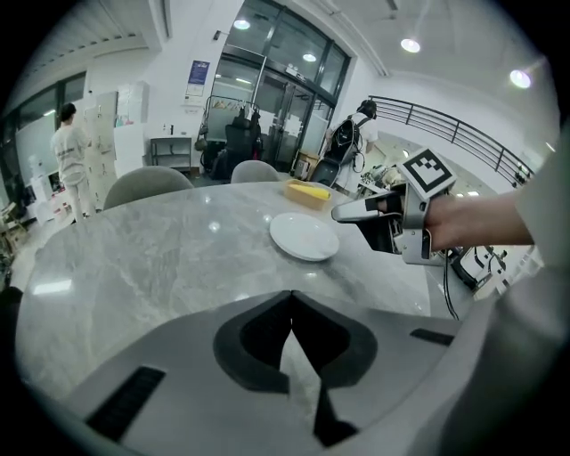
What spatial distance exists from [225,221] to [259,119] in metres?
3.446

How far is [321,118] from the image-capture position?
11.133 ft

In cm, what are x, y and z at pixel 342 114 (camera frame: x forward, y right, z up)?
(324.7, 164.2, 342.3)

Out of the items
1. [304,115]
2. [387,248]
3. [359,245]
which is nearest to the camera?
[387,248]

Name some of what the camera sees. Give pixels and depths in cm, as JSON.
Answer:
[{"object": "plate", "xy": [305, 236], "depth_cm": 30.7}]

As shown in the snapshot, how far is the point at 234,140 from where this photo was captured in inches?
74.37

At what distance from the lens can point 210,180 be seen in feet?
7.452

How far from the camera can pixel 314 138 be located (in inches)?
145.14

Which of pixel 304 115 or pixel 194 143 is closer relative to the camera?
pixel 194 143

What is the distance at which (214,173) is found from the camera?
220.4 centimetres

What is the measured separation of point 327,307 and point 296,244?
0.652 feet

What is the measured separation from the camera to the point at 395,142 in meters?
3.399

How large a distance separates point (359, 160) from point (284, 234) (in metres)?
1.367

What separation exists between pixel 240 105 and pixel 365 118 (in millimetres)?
2408

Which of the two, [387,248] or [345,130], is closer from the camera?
[387,248]

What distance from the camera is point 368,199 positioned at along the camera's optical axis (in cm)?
18.7

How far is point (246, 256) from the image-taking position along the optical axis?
22.4 cm

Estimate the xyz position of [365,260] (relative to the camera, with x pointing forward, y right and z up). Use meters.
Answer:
(0.297, 0.187, -0.084)
